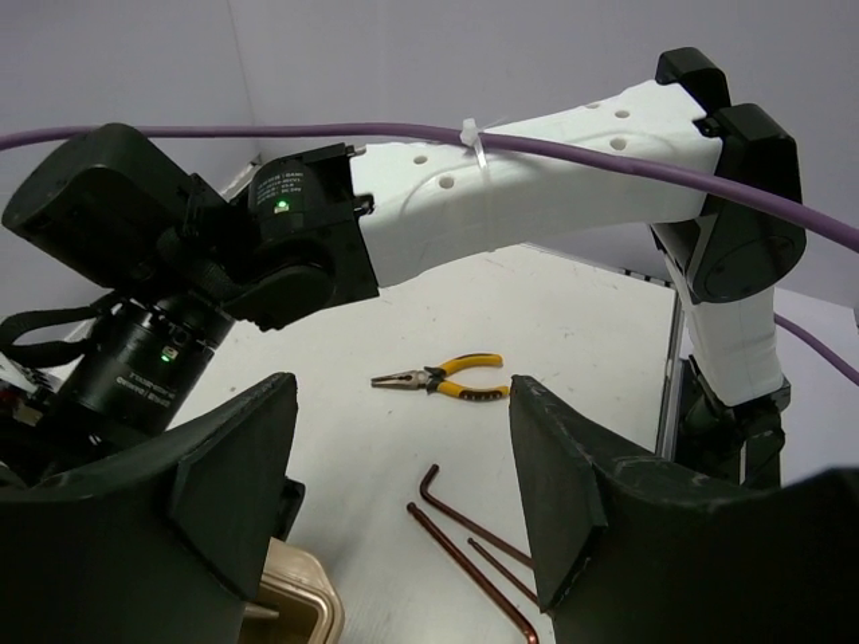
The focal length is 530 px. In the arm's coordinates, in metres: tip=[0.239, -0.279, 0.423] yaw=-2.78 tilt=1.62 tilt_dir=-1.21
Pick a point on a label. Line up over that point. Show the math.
Label: at (287, 179)
Where the gripper would land: below the image
Gap right in the image: about -0.062 m
Gap up in the image: about 0.150 m
Image right, in the arm's axes = (cos(yaw), sin(yaw)) = (cos(-2.78), sin(-2.78)) = (-0.935, -0.354)
Image up, in the arm's axes = (-sin(yaw), cos(yaw)) = (0.354, -0.935)
Move = gap right * image right + gap up * image up = -0.062 * (-0.935, -0.354) + 0.150 * (0.354, -0.935) = (0.111, -0.118) m
New position = tip + move = (0.239, -0.279) + (0.111, -0.118) = (0.350, -0.397) m
Distance to move = sqrt(0.111^2 + (-0.118)^2) = 0.162 m
Already lined up (within 0.02 m)? 0.162 >= 0.02, so no
